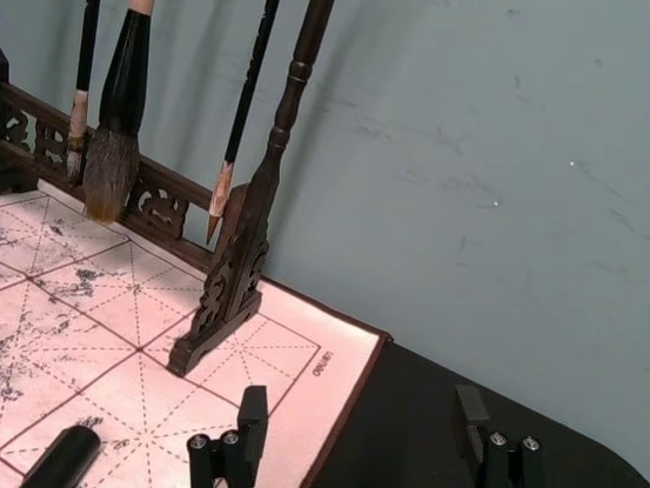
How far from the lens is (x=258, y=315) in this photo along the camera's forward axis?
387 millimetres

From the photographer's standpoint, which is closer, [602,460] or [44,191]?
[602,460]

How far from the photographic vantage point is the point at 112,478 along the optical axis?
9.17 inches

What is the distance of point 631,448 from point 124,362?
426 mm

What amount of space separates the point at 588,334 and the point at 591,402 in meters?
0.07

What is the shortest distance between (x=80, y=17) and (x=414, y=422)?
0.45 metres

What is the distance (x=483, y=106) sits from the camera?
13.80 inches

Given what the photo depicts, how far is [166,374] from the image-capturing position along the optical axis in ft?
0.99

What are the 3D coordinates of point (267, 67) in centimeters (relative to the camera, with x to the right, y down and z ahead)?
(-4.8, -14.8, 39.3)

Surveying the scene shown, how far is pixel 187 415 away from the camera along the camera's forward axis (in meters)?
0.28

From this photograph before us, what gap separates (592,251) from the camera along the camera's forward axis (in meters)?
0.36

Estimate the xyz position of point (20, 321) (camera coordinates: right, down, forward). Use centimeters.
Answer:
(-19.4, 5.0, 29.8)

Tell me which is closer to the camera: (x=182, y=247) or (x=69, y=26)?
(x=182, y=247)

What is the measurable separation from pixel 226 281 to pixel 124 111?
0.406ft

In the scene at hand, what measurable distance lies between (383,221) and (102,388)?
0.25 m

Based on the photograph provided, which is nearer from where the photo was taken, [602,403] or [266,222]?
[266,222]

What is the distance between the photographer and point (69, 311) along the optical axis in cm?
32.0

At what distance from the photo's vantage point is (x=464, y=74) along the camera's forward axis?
0.35 metres

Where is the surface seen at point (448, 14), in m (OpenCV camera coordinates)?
(0.091, -0.169, 0.340)

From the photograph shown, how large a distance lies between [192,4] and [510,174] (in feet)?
0.98

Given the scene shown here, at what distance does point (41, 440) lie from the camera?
238mm
